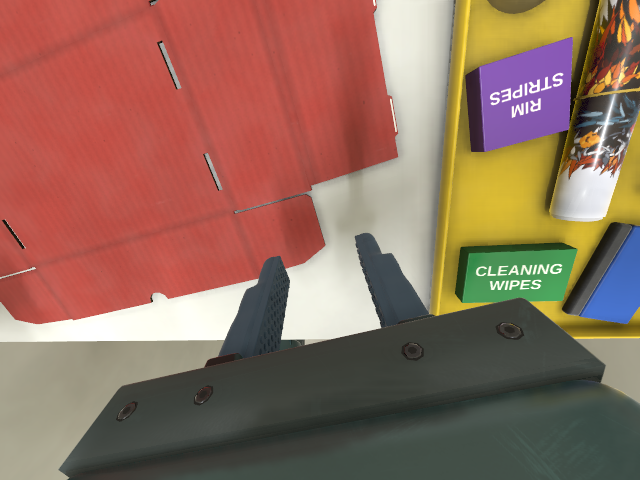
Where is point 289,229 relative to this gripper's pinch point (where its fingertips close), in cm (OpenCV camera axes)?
(-2.9, -2.2, 7.9)

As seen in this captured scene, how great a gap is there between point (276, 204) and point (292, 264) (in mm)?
61

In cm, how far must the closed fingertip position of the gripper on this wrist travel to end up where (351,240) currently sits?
8.7

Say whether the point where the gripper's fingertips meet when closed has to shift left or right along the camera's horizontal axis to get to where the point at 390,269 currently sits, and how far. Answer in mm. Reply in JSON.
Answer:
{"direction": "right", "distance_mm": 29}

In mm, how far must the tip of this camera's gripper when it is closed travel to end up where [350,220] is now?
85

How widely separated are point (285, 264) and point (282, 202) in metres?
0.062

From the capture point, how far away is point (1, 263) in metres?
0.270

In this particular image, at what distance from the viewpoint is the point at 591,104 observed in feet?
0.535

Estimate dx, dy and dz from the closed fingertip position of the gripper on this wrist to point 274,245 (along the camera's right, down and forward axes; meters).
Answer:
(-0.045, -0.007, 0.086)

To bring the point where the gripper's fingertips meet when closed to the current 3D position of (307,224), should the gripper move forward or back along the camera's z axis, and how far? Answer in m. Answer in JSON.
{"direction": "forward", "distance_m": 0.076}

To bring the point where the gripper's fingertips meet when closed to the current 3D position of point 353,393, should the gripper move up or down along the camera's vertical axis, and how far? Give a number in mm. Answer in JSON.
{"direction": "down", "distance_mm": 19}

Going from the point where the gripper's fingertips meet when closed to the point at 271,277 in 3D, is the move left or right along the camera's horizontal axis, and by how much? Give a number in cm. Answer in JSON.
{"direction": "left", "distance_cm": 2.6}

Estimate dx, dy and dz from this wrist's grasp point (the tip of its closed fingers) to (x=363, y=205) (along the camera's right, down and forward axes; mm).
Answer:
(39, -43, 69)

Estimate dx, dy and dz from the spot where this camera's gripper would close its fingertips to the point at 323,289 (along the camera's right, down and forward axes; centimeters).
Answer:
(0.3, 3.9, 10.2)

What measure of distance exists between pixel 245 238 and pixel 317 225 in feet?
0.235

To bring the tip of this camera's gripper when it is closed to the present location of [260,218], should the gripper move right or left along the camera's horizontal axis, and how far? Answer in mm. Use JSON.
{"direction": "left", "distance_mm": 56}

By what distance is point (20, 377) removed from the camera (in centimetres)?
48.3

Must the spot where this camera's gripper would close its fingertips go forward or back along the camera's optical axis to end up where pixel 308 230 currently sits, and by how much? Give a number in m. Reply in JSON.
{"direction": "forward", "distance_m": 0.078}

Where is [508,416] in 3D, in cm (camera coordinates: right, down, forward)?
(3.0, 2.8, 3.9)

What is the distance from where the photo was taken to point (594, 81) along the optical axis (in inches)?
6.29
